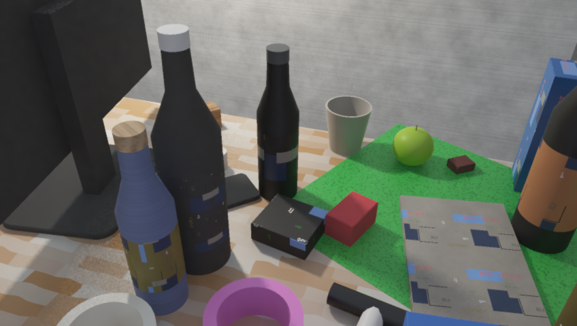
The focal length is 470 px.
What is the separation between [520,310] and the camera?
54.0 cm

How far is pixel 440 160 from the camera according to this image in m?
0.808

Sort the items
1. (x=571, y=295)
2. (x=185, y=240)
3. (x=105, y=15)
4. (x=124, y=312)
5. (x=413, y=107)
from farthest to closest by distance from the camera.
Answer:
(x=413, y=107)
(x=105, y=15)
(x=185, y=240)
(x=124, y=312)
(x=571, y=295)

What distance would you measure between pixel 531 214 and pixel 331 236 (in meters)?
0.261

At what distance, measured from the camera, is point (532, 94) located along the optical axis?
3.573 feet

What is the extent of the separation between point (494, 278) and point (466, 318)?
0.079 m

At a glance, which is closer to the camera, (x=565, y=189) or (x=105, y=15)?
(x=565, y=189)

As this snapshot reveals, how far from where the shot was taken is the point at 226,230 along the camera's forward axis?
58.4 cm

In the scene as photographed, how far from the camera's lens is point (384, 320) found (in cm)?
51.6

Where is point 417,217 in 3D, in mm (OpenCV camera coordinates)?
(183, 78, 669)

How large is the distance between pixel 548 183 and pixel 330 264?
0.944 feet

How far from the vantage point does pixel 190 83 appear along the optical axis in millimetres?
473

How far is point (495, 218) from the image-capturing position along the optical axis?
2.198ft

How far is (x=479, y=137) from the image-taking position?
1.185 metres

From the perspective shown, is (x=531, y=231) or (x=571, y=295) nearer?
(x=571, y=295)

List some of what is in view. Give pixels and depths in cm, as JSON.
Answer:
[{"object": "bottle", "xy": [277, 128], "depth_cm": 63.7}, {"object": "monitor", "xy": [64, 111], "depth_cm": 62.6}, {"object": "block", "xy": [350, 218], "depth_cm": 62.5}]

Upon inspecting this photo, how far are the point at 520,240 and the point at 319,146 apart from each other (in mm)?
355

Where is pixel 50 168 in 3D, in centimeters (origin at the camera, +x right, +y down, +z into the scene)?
(-31.4, 0.8, 62.1)
